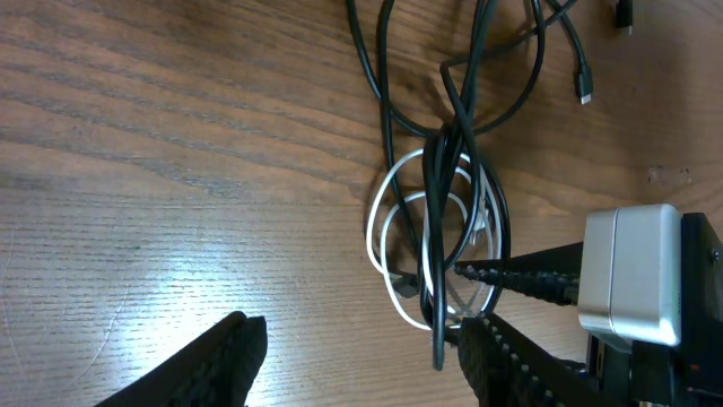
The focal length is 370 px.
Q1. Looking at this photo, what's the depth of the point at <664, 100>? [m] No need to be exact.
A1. 0.33 meters or so.

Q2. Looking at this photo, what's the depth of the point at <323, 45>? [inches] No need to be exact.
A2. 8 inches, roughly.

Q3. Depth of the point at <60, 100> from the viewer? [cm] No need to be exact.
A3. 16 centimeters.

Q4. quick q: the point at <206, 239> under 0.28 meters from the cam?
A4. Yes

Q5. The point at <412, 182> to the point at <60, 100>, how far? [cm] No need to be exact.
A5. I get 19 centimeters.

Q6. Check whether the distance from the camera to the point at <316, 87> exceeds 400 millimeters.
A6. No

